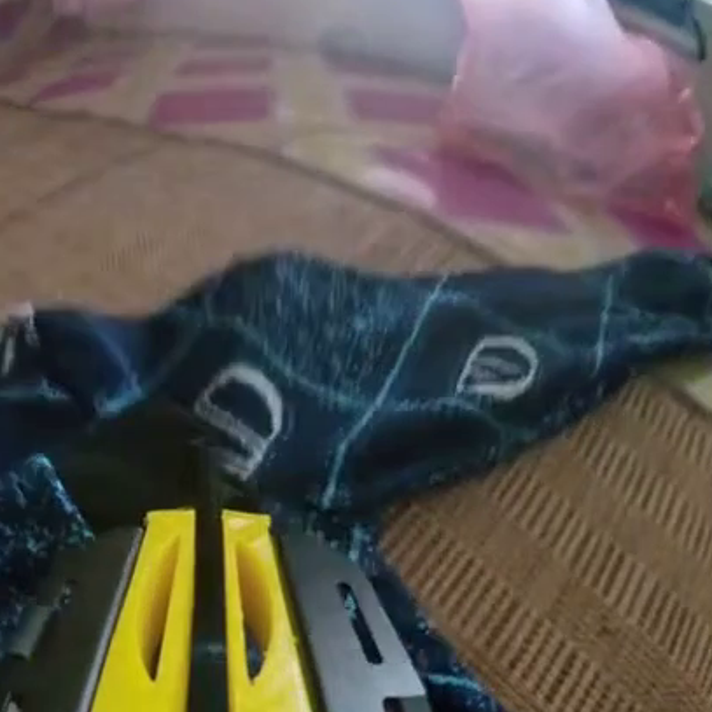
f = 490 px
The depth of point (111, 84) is 0.92 metres.
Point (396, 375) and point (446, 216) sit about 0.29 metres from each other.
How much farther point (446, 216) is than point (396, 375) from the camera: 0.22 metres.
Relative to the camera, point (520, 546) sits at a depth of 0.27 metres.
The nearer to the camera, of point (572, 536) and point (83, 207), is point (572, 536).
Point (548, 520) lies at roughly 0.28 metres from the camera.
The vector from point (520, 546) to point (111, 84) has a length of 1.12 metres.
